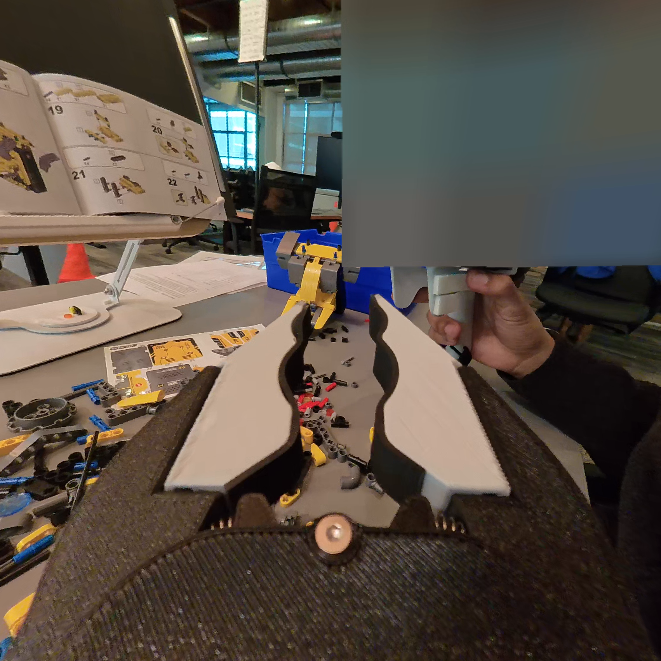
Would the grey table @ (x=216, y=318) be more than 30 cm from the camera in this shot? Reply YES or NO.
YES
What's the depth of pixel (x=508, y=571) in this frame (cm)? Reply in plain English.
Pixel (x=508, y=571) sits 5 cm from the camera.
Depth of the open instruction booklet @ (x=87, y=148) from the viewer (cm)? Reply in plain English.
The distance from the camera to the open instruction booklet @ (x=87, y=148) is 32 cm.
Please tell me the depth of the white book stand @ (x=67, y=318) as seen from the camera. (in cm) Reply in plain English.
Relative to the camera, the white book stand @ (x=67, y=318) sits at a depth of 40 cm.
Checking: how far is the sticker sheet @ (x=176, y=358) from my camera right now (cm)? Reply in plain English.
Along the camera's viewing axis, the sticker sheet @ (x=176, y=358) is 36 cm out.
Check whether the distance from the camera to pixel (x=531, y=378) is below 40 cm. Reply YES or NO.
YES
How far is it from the open instruction booklet @ (x=87, y=148) over to the white book stand @ (x=67, y=318) (cm)? Reply in plain English.
The open instruction booklet @ (x=87, y=148) and the white book stand @ (x=67, y=318) are 20 cm apart.
From where this photo was taken, how far away is pixel (x=249, y=274) (cm)? Reply in plain English.
Pixel (x=249, y=274) lies at roughly 71 cm from the camera.
